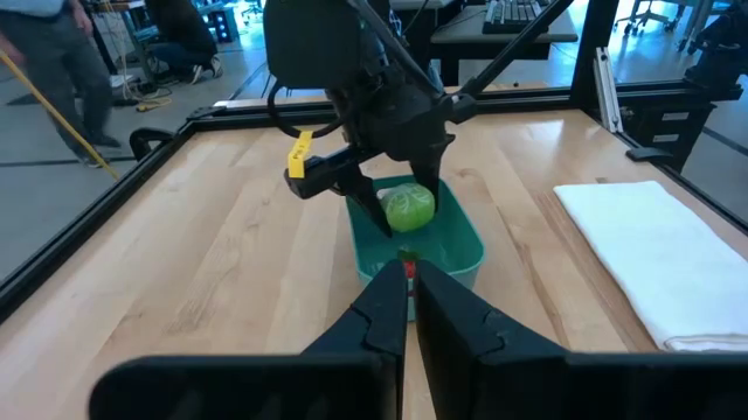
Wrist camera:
Is the light green round toy too wide for a 20 mm grip?
(A) Yes (B) No
A
camera frame: the location of the teal tub near column 445, row 243 relative to the light green round toy near column 409, row 204, as left/right, up/down, forward/back distances?
(A) 40 mm to the left, then 37 mm down, then 44 mm forward (B) 40 mm to the right, then 37 mm up, then 44 mm forward (C) 40 mm to the right, then 37 mm down, then 44 mm forward (D) 40 mm to the left, then 37 mm up, then 44 mm forward
C
